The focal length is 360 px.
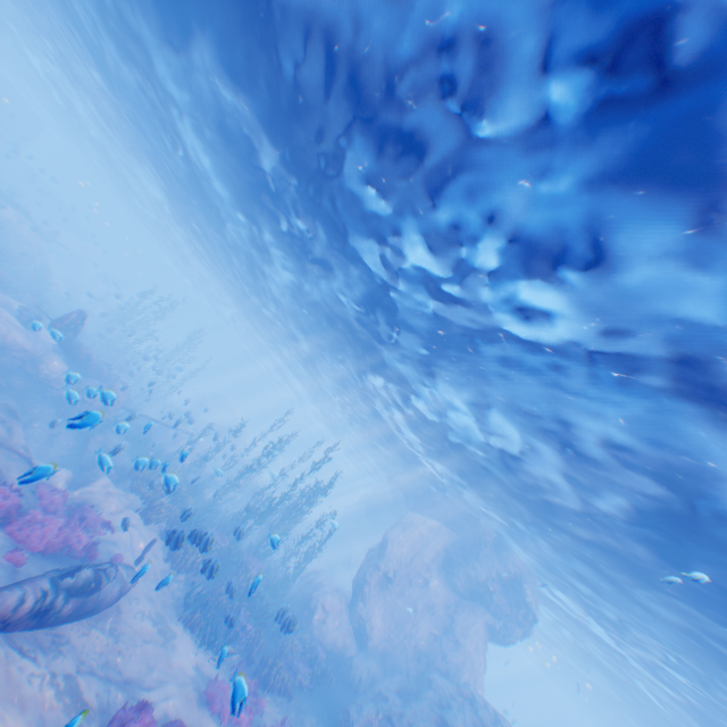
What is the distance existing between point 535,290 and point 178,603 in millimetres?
16124

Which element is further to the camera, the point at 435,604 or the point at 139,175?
the point at 139,175

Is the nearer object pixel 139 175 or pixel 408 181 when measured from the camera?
pixel 408 181

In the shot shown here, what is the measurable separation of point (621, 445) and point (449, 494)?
18584mm

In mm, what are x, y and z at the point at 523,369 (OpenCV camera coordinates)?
(4627, 181, 10539)

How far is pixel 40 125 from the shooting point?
4619cm

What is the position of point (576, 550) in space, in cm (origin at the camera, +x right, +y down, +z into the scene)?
(958, 840, 1634)

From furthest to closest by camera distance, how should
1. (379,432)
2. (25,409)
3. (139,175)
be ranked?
(139,175) > (379,432) > (25,409)

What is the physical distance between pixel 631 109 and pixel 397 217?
588 cm

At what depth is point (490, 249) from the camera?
27.8 ft

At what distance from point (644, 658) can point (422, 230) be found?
25.1 m

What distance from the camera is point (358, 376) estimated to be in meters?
23.6

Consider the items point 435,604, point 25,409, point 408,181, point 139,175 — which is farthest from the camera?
point 139,175

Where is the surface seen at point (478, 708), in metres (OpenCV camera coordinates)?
(5.19, 15.52, 16.36)

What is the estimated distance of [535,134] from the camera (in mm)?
6102

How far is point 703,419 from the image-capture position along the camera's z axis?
289 inches

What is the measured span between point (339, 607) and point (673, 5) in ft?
79.2

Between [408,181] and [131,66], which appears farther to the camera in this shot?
[131,66]

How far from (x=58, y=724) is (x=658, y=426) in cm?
1302

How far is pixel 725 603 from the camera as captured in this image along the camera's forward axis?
1086cm

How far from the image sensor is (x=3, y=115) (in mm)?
43312

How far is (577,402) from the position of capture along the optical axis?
9758 mm

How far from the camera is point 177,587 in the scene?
14211 millimetres
